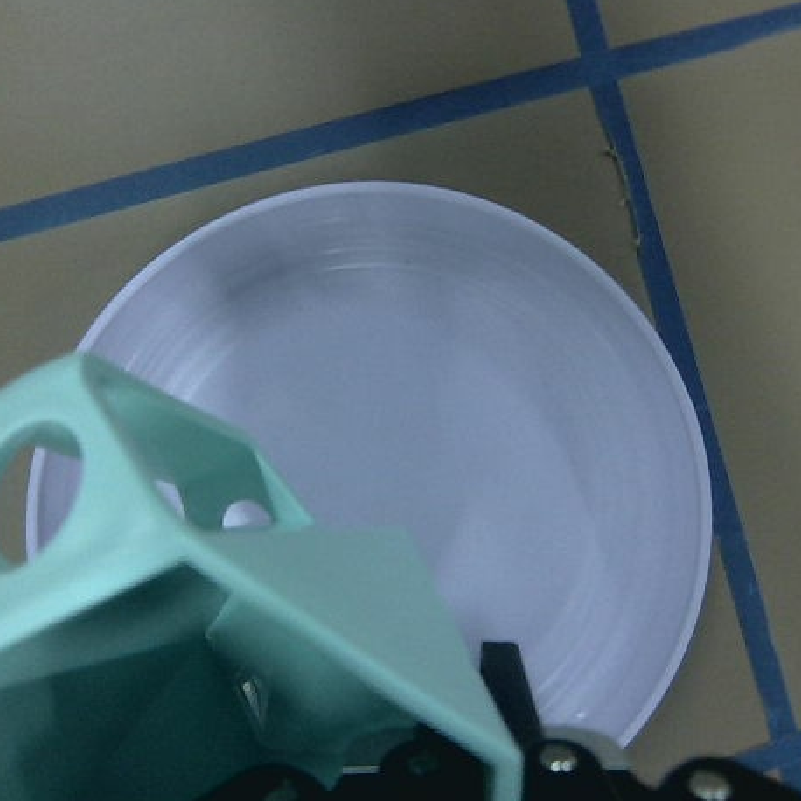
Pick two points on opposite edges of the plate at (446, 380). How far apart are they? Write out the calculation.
Physical span ≈ 18.1 cm
Edges: (226, 216), (700, 598)
Apparent span = √((700 − 226)² + (598 − 216)²) = 609 px
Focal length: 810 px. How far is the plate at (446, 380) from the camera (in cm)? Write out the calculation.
Depth = focal length × physical span / apparent span = 810 × 18.1 / 609 = 24.1 cm
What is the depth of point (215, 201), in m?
0.257
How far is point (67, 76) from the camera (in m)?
0.252
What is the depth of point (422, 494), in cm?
26.1
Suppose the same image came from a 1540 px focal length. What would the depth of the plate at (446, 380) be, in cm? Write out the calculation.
Depth = focal length × physical span / apparent span = 1540 × 18.1 / 609 = 45.8 cm
